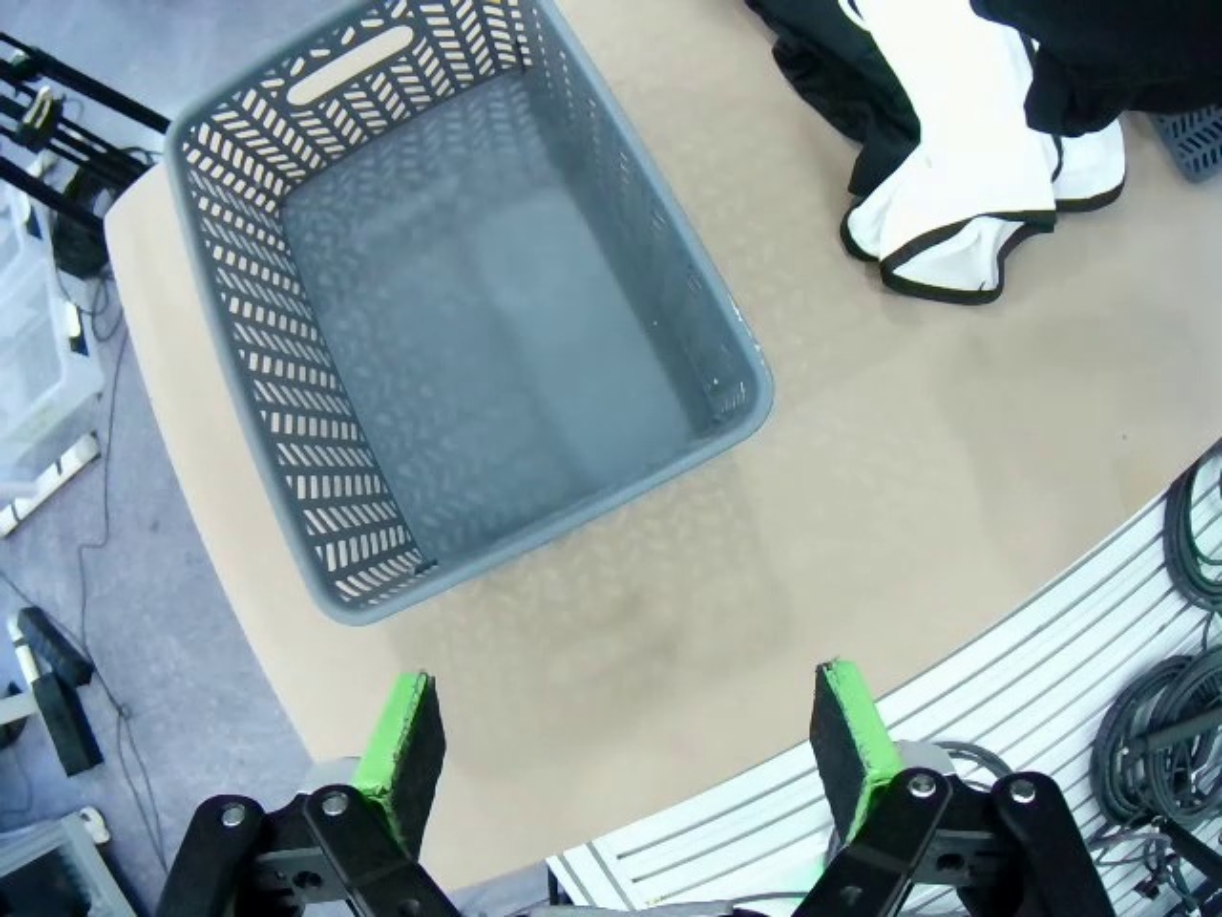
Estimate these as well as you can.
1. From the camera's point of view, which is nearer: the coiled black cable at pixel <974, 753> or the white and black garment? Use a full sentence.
Comparing the coiled black cable at pixel <974, 753> with the white and black garment, the nearer to the camera is the white and black garment.
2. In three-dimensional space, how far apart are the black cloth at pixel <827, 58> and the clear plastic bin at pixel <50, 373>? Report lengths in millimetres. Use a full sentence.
The Euclidean distance from the black cloth at pixel <827, 58> to the clear plastic bin at pixel <50, 373> measures 1860 mm.
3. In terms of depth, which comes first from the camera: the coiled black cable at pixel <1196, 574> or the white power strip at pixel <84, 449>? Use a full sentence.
Between the coiled black cable at pixel <1196, 574> and the white power strip at pixel <84, 449>, the one closer to the camera is the coiled black cable.
